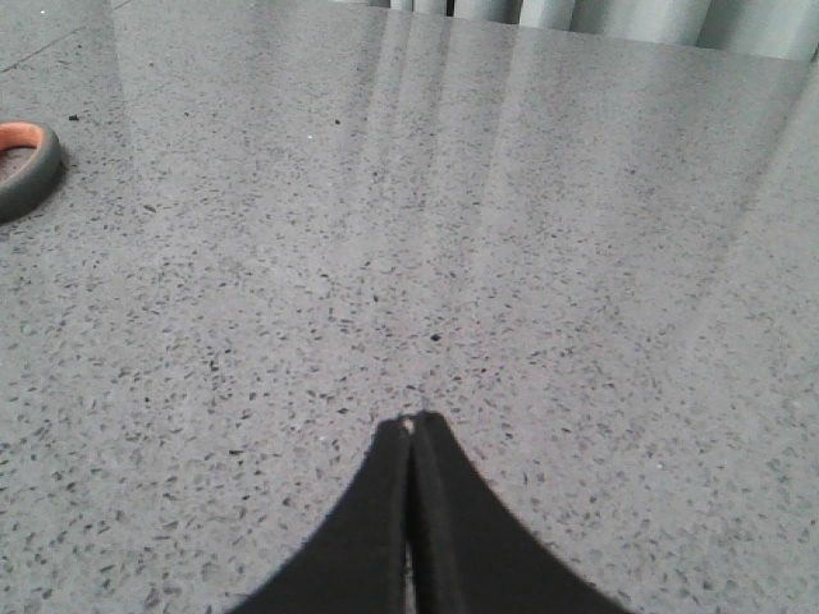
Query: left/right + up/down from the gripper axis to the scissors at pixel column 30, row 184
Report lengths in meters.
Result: 0.144 m left, 0.026 m up
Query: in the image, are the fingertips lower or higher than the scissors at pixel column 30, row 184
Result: lower
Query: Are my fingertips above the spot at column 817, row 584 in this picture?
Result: yes
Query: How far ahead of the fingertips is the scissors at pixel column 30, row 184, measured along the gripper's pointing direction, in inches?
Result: ~5.6 in
